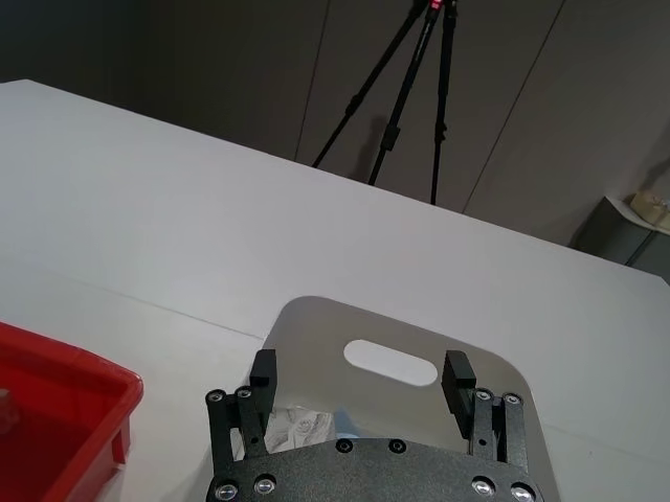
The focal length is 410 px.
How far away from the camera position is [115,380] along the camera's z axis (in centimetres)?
27.6

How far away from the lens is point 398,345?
0.346 metres

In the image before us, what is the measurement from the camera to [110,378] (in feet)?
0.907
